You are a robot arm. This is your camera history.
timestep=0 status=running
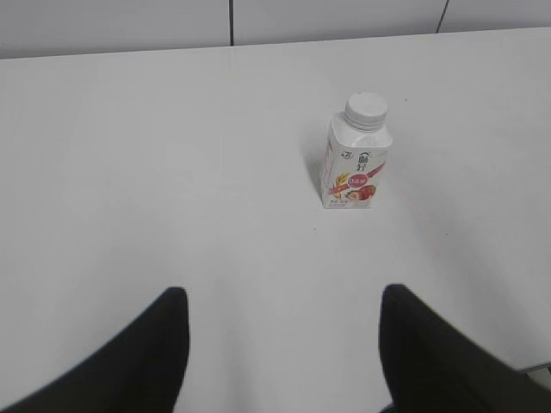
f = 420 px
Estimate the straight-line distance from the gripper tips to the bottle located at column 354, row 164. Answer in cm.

The bottle located at column 354, row 164 lies roughly 29.5 cm from the fingertips.

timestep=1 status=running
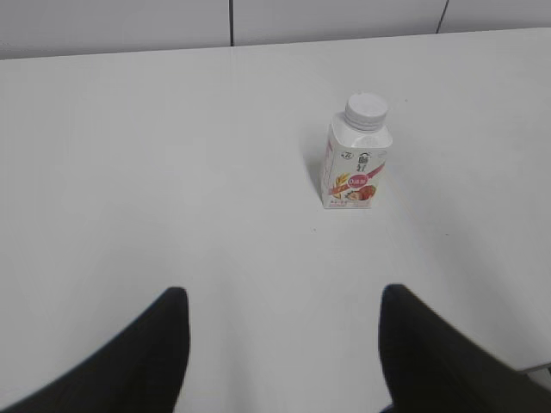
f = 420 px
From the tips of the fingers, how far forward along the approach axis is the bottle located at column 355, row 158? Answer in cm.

The fingertips would draw even with the bottle located at column 355, row 158 after a forward move of 27.9 cm.

